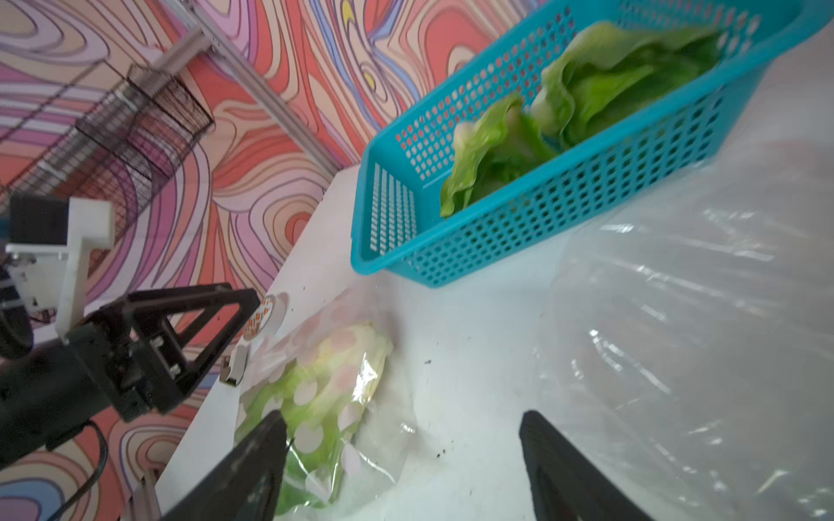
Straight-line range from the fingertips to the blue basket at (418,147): 0.416 m.
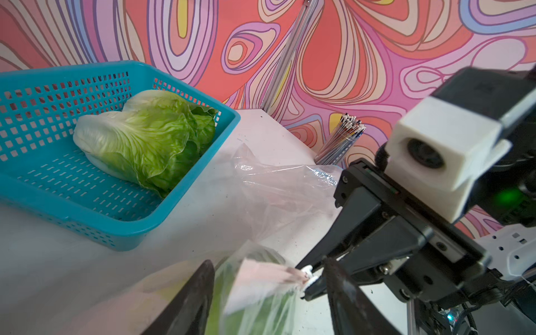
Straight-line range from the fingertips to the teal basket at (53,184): 0.350 m.
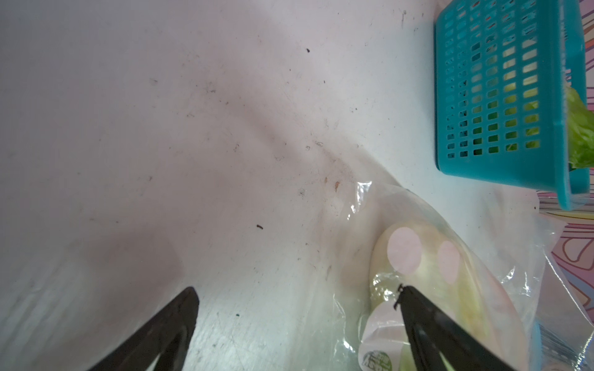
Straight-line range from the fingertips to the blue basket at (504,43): 0.286 m.
